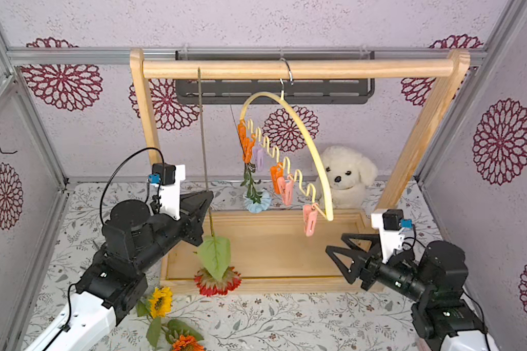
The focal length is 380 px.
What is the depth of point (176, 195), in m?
0.618
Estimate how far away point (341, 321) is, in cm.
93.6
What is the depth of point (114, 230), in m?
0.526
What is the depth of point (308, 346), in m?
0.892
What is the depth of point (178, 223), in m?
0.636
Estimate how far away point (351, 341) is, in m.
0.901
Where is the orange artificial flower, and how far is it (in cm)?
(186, 350), 84.2 cm
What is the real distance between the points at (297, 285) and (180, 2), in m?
0.718
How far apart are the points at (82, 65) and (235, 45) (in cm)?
39.7
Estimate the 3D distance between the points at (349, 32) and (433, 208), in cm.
64.1
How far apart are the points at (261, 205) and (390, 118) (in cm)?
48.1
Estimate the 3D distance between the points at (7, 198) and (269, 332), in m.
0.747
